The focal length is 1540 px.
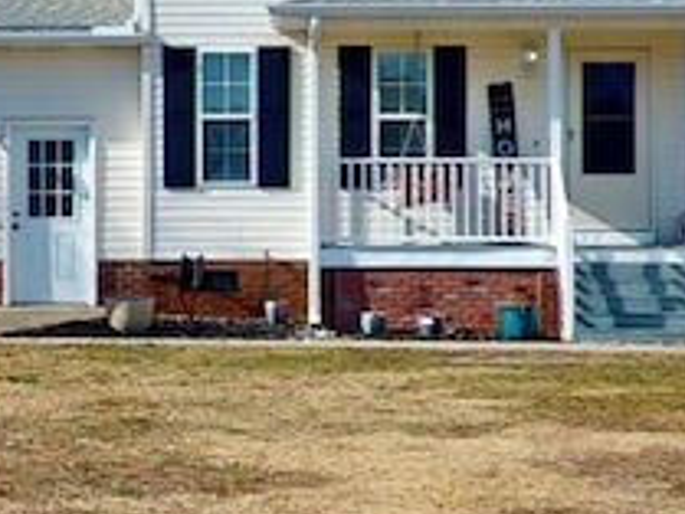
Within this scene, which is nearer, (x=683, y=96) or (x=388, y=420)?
(x=388, y=420)

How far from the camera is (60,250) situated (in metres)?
17.5

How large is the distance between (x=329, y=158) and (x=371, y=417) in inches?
265

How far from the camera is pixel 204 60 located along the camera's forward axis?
17.0 metres

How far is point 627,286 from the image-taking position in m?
15.5

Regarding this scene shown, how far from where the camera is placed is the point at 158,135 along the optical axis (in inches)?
670

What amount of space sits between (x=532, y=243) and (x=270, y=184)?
324 cm

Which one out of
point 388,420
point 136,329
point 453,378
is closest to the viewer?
point 388,420

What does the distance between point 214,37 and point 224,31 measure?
0.43 feet

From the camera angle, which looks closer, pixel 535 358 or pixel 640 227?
pixel 535 358

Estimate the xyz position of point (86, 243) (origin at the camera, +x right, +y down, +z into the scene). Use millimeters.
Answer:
(-2918, -151, 17447)

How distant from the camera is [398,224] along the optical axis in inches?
624

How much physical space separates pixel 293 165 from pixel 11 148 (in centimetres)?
324

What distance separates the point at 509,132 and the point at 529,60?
2.80ft

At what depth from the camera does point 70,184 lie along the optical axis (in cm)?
1745

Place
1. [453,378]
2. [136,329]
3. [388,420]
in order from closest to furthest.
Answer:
[388,420], [453,378], [136,329]

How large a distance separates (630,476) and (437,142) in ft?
30.0

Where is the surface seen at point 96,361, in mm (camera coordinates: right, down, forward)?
(-2059, 876, 12835)

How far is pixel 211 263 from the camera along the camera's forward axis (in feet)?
56.0

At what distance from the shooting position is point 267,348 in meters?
14.2

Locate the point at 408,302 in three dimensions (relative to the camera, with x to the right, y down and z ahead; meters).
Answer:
(0.65, 0.45, 15.42)

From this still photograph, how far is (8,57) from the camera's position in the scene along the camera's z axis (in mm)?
17302

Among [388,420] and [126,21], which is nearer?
[388,420]
